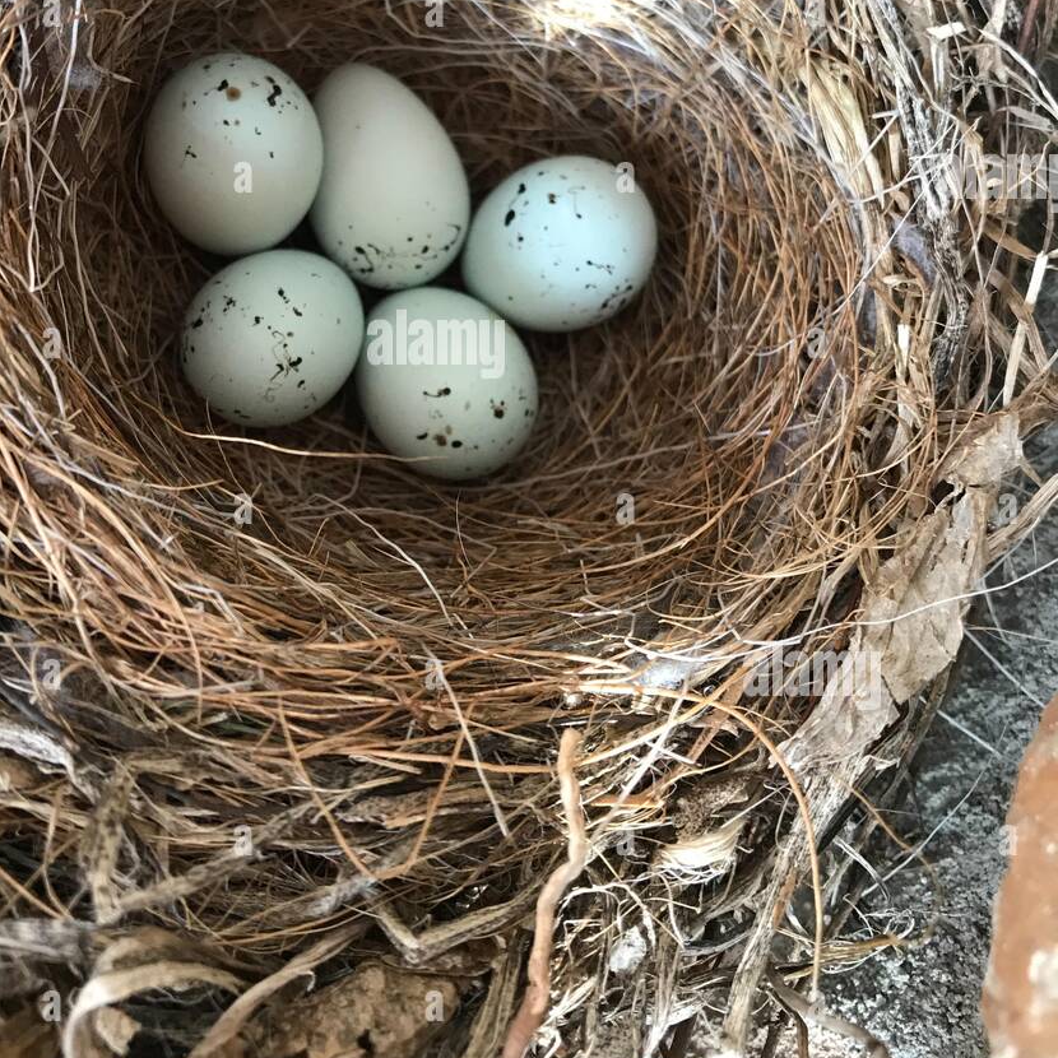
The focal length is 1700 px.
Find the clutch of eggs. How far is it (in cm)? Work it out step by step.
Location: (388, 244)
Endpoints: (144, 162), (601, 321)
Size in the image = √((601 - 144)² + (321 - 162)²) = 484 px
True size ≈ 4.0 cm
Distance from the camera = focal length · true size / size in the image = 1700 · 4.0 / 484 = 14.0 cm
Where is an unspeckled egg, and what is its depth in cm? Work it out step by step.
Location: (386, 181)
Endpoints: (356, 63), (413, 286)
Size in the image = √((413 - 356)² + (286 - 63)²) = 230 px
True size ≈ 1.9 cm
Distance from the camera = focal length · true size / size in the image = 1700 · 1.9 / 230 = 14.0 cm
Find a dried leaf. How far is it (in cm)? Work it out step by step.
Location: (913, 608)
Endpoints: (803, 768), (1016, 421)
Size in the image = √((1016 - 803)² + (768 - 421)²) = 407 px
True size ≈ 3.0 cm
Distance from the camera = focal length · true size / size in the image = 1700 · 3.0 / 407 = 12.5 cm
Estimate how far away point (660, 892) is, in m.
0.121
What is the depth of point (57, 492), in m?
0.118
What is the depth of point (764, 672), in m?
0.124
